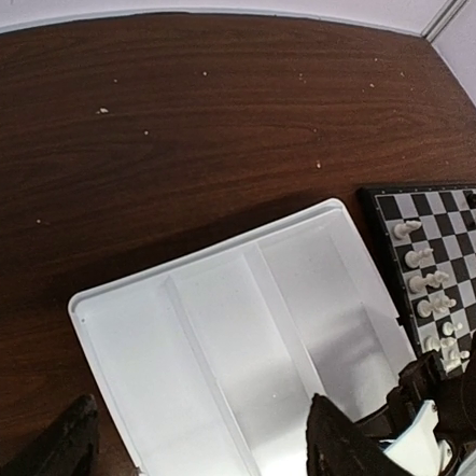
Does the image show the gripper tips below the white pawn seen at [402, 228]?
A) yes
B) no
A)
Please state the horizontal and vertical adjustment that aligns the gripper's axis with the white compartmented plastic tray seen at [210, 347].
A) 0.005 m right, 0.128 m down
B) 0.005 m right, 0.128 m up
A)
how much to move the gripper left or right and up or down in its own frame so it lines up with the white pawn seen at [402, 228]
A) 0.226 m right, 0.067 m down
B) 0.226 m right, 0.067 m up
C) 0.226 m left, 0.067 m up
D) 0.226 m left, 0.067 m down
A)
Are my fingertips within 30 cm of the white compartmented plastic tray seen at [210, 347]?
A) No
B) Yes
B)
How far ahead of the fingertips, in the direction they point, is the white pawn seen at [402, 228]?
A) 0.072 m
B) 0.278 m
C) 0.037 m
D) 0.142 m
B)
